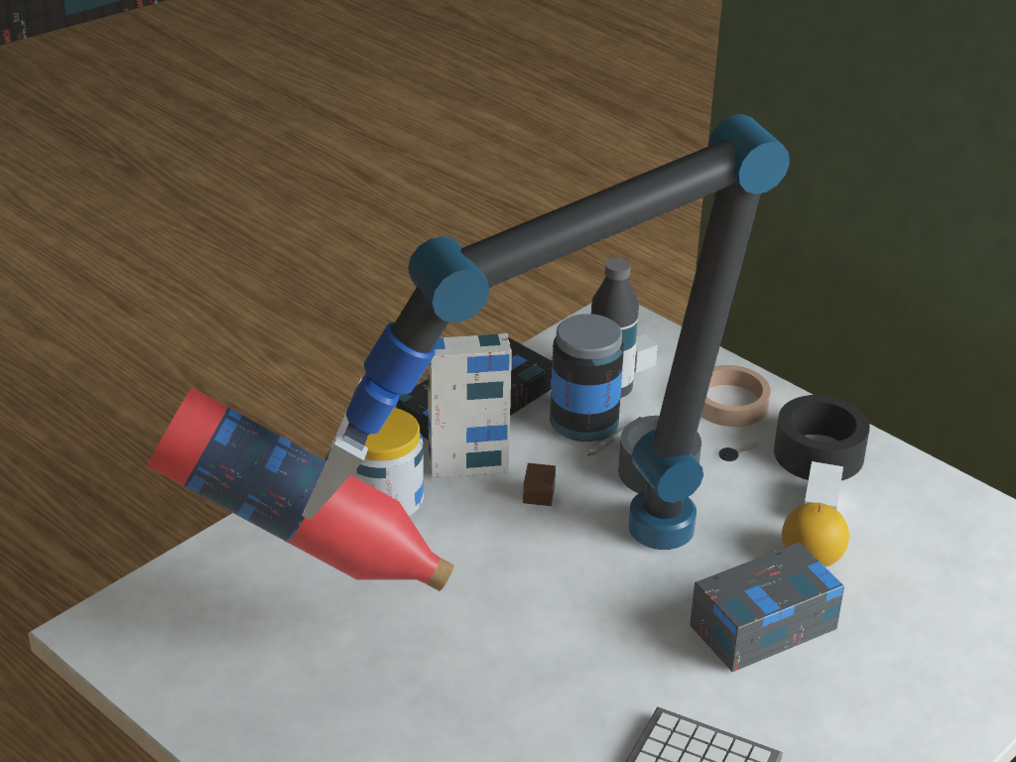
closer: the point at (735, 382) or the box located at (766, 606):
the box located at (766, 606)
the jar located at (586, 377) distance to camera:
6.7 feet
viewer distance to the point at (414, 510):
6.5 feet
the point at (503, 375) depth estimate:
6.5 feet
measured depth of the block located at (539, 484):
6.5 feet
